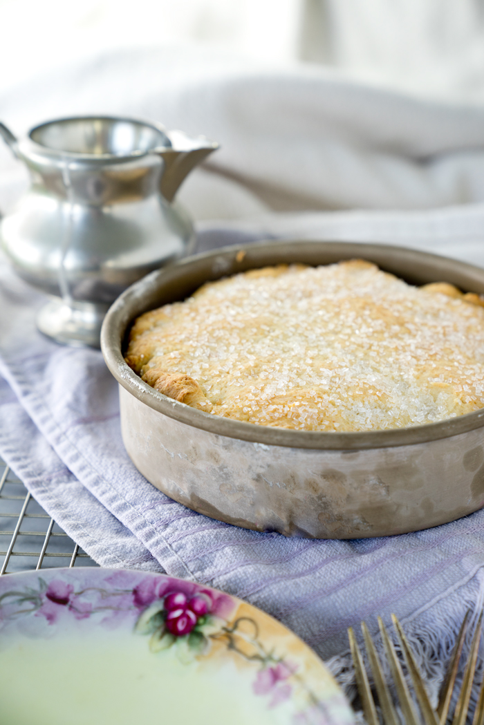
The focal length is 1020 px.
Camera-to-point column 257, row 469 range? Approx. 47.9 centimeters.
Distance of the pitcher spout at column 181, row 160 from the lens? Approx. 64.9 centimeters.
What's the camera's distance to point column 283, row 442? Approx. 46.3 centimeters.
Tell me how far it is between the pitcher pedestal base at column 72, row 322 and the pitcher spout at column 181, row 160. Approx. 12.6 centimeters.
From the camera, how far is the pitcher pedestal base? Approx. 66.3 centimeters.
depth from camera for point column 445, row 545 Approx. 49.5 centimeters.
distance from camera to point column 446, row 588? Approx. 47.7 centimeters.
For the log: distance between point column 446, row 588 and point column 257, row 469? Approx. 10.4 centimeters.
